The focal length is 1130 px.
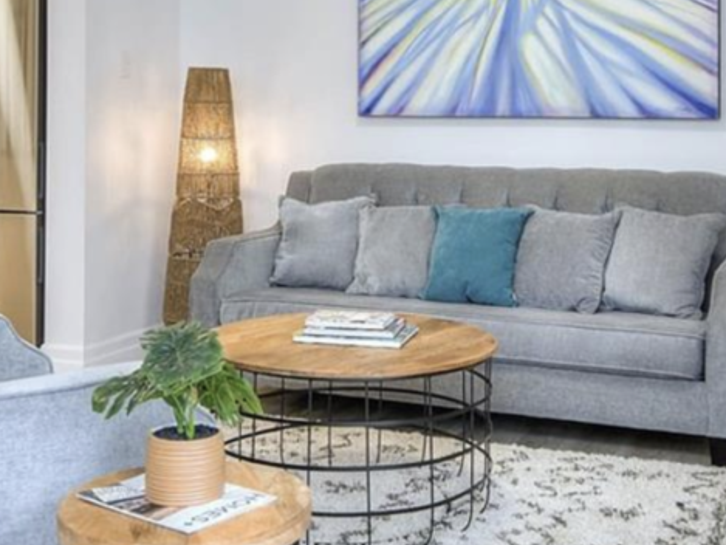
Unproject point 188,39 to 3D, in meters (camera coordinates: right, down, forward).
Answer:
(-0.84, -1.13, 5.41)

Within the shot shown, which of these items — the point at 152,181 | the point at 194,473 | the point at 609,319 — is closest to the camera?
the point at 194,473

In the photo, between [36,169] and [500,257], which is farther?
[36,169]

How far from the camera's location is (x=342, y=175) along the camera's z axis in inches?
192

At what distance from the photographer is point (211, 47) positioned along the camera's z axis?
537 centimetres

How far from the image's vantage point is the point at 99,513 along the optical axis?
181cm

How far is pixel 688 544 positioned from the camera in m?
2.99

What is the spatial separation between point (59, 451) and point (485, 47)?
10.2ft

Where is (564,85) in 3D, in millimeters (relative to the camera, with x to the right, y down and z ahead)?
(841, -779, 4624)

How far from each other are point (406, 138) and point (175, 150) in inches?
47.1

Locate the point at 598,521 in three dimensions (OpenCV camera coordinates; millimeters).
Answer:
(656, 688, 3168)

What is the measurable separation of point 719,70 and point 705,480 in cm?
172

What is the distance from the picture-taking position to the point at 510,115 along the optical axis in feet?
15.5

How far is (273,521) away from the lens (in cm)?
176

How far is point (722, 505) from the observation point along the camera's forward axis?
10.8 feet

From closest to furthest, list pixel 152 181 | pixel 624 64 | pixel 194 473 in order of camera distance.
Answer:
pixel 194 473
pixel 624 64
pixel 152 181

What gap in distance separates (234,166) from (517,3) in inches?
59.6

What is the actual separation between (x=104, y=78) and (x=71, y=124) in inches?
10.0

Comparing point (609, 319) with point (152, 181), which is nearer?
point (609, 319)

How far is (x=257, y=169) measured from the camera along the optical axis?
5.34 metres

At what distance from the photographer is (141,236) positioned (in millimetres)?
5285

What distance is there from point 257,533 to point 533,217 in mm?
2745

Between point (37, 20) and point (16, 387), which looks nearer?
point (16, 387)
